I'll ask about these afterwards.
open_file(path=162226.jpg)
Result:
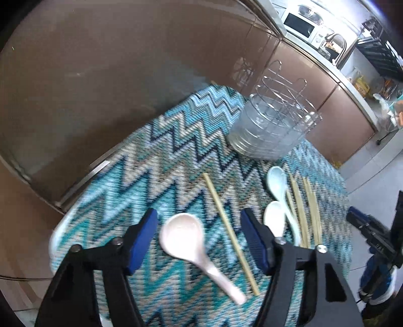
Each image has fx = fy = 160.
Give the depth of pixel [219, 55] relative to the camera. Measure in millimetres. 299
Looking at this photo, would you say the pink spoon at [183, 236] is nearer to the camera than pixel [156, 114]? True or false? True.
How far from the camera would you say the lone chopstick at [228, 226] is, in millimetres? 191
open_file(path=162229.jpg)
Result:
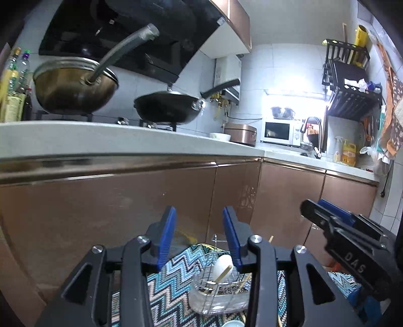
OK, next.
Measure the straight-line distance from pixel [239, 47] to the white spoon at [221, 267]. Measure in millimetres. 1403
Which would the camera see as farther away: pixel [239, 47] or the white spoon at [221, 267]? pixel [239, 47]
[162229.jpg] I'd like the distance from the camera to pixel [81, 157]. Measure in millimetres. 178
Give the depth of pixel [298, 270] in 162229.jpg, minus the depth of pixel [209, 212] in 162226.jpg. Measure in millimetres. -143
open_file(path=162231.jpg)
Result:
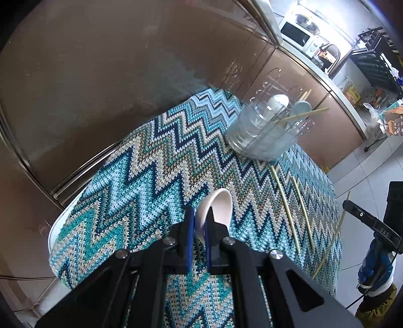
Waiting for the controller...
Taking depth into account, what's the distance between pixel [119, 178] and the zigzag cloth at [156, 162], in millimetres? 58
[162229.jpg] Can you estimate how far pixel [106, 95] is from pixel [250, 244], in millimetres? 511
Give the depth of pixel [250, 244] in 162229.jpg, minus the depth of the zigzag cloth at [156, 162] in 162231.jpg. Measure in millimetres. -132
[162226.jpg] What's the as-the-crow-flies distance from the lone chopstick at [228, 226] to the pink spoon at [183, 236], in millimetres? 65
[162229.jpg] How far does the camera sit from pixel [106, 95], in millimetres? 376
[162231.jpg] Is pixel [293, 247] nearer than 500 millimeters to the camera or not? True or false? True.
